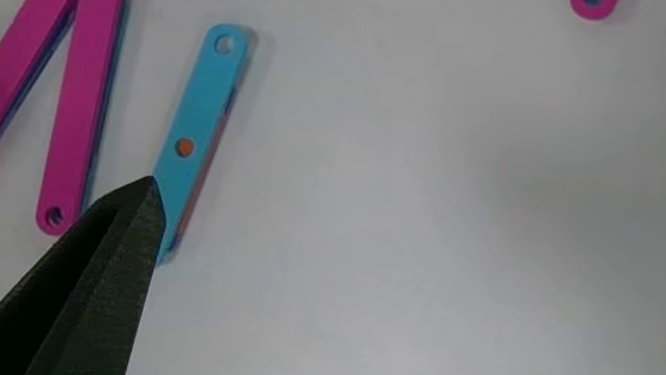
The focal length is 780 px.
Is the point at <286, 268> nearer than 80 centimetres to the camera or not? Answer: Yes.
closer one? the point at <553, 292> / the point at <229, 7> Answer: point at <553, 292>
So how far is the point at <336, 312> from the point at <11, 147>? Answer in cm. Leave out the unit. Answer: 18.1
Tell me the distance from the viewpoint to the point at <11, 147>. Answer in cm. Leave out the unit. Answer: 39.3
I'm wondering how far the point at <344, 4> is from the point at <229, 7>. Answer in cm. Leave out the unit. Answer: 5.5
